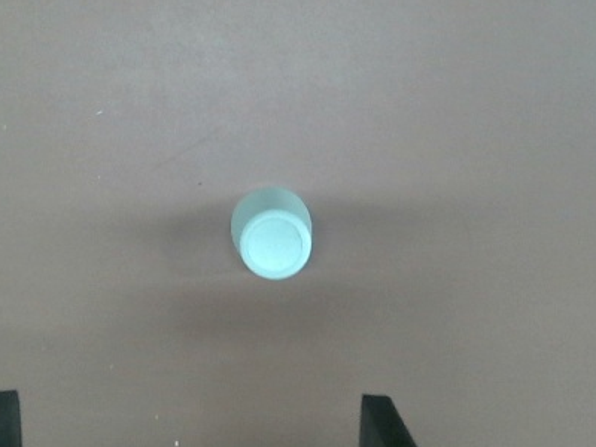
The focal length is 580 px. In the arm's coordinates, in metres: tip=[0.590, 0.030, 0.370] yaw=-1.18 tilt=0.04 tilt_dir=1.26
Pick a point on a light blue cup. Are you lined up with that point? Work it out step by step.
Light blue cup: at (271, 233)
Where the gripper would land: (229, 227)
Error right in the image: about 0.035 m
Error up in the image: about 0.005 m
Image right, in the arm's axes = (cos(yaw), sin(yaw)) = (cos(-1.18), sin(-1.18)) = (0.381, -0.925)
Image up, in the arm's axes = (-sin(yaw), cos(yaw)) = (0.925, 0.381)
Move = error right * image right + error up * image up = 0.035 * (0.381, -0.925) + 0.005 * (0.925, 0.381) = (0.018, -0.030) m
New position = tip + move = (0.590, 0.030) + (0.018, -0.030) = (0.608, 0.000) m
Length of the move = sqrt(0.018^2 + (-0.030)^2) = 0.035 m
Lined up (within 0.02 m)? 0.035 >= 0.02, so no
